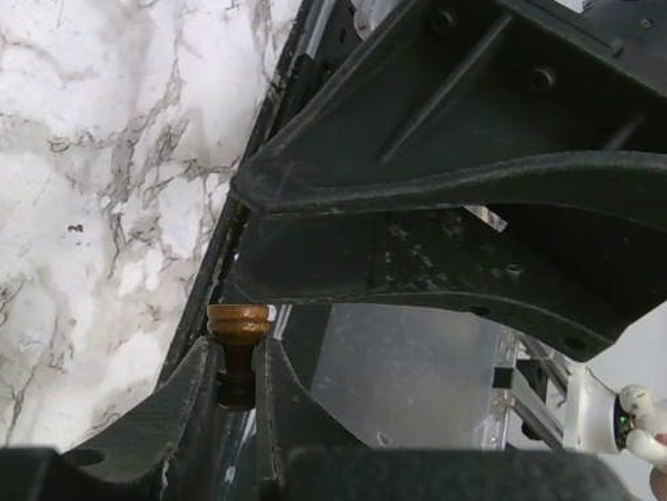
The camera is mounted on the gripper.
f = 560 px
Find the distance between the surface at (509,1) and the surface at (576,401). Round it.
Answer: Roughly 95 centimetres.
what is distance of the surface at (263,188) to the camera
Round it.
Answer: Its depth is about 13 centimetres.
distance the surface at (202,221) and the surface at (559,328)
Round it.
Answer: The distance is about 26 centimetres.
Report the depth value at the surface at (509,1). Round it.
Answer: It's 15 centimetres away.
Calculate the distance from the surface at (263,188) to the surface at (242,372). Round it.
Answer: I get 4 centimetres.
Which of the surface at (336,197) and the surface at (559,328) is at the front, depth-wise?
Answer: The surface at (336,197) is nearer the lens.
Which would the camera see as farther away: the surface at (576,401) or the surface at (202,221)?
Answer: Looks like the surface at (576,401).
